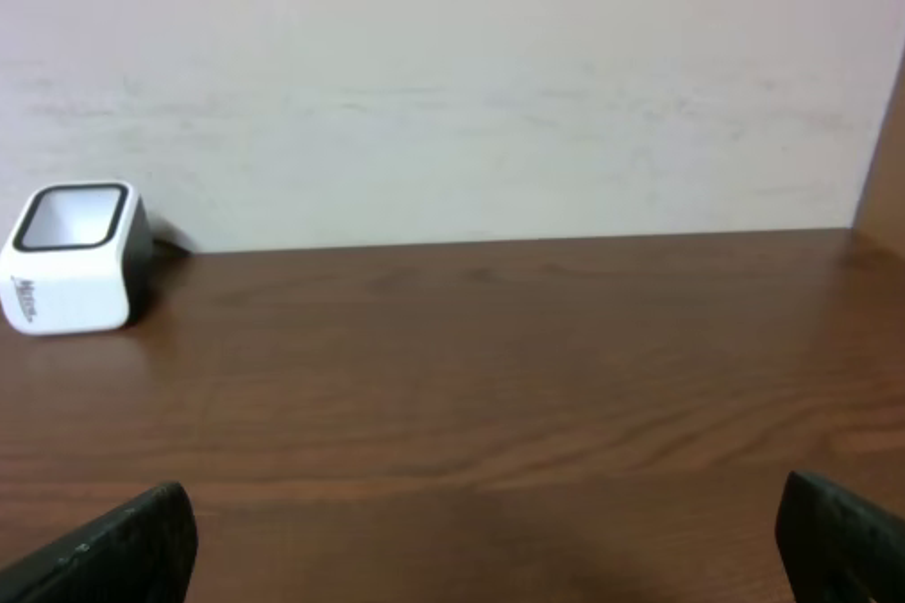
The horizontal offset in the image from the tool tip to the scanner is 0.294 m to the left.
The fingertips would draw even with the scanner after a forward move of 0.322 m.
